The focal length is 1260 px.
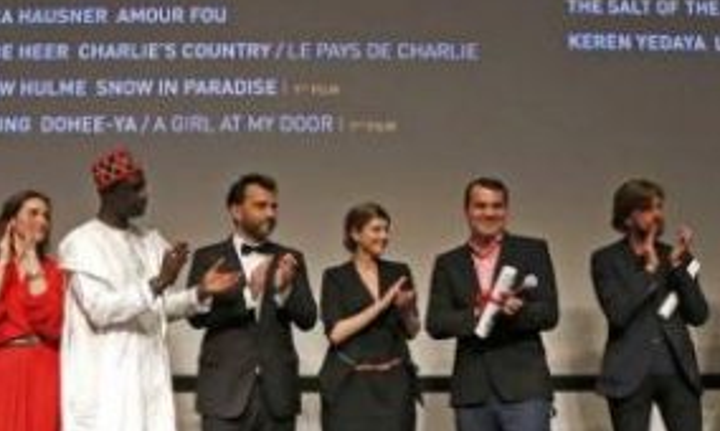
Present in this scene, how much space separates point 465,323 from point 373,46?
1.36m

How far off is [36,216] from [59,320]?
13.8 inches

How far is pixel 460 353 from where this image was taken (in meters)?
4.30

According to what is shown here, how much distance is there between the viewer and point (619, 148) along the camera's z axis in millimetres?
4940

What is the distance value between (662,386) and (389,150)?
4.64 ft

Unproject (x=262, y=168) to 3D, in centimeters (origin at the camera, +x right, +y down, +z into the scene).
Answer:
(-38, -18, 493)

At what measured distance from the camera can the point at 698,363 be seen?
184 inches

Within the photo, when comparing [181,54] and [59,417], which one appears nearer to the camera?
[59,417]

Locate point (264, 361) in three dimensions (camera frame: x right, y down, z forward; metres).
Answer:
(-0.32, 0.50, 4.32)

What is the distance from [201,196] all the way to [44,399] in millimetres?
1099

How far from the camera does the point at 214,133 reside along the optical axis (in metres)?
4.95

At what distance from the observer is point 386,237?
4.43 meters

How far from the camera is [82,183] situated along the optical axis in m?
4.93

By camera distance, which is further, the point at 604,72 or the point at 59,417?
the point at 604,72

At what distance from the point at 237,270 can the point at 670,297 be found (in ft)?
4.86

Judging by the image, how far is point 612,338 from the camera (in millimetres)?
4344

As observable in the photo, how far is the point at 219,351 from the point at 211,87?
1161 mm

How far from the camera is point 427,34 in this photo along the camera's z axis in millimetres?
4997

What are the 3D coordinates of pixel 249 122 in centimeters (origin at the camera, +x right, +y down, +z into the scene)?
(-43, -36, 495)

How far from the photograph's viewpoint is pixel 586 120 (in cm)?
496
